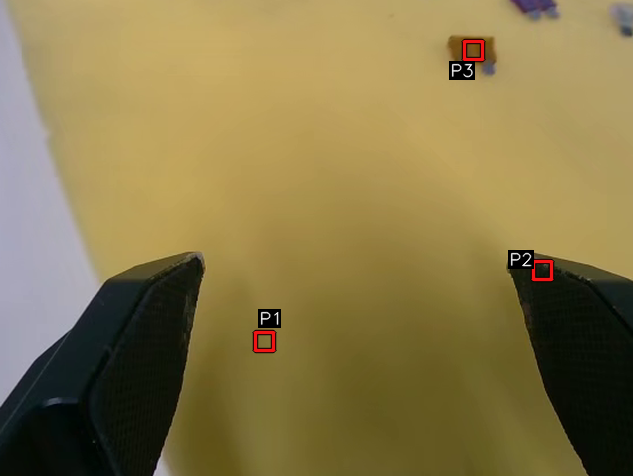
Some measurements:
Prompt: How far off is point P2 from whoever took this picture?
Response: About 9.0 cm

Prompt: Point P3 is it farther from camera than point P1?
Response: Yes

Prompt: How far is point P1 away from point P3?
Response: About 15.4 cm

